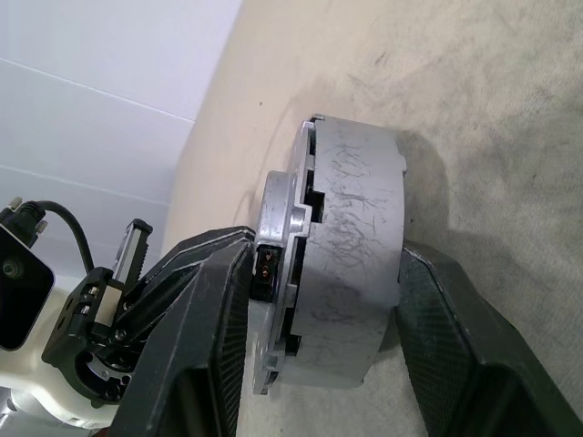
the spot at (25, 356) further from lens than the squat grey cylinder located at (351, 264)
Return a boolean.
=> True
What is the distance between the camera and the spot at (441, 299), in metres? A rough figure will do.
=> 0.07 metres.
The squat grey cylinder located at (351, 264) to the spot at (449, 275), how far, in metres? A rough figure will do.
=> 0.02 metres.
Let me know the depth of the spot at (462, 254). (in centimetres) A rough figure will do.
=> 9 centimetres.
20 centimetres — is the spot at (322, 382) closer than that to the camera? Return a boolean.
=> True
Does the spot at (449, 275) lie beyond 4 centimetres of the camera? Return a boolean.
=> True
